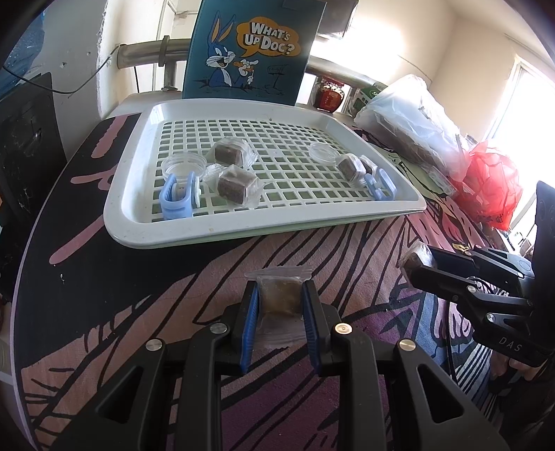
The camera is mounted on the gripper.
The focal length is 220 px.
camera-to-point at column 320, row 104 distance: 52.0 centimetres
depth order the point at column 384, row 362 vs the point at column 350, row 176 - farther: The point at column 350, row 176
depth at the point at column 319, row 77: 49.9 centimetres
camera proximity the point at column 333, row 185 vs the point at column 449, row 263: The point at column 449, row 263
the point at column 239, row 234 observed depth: 12.0 centimetres
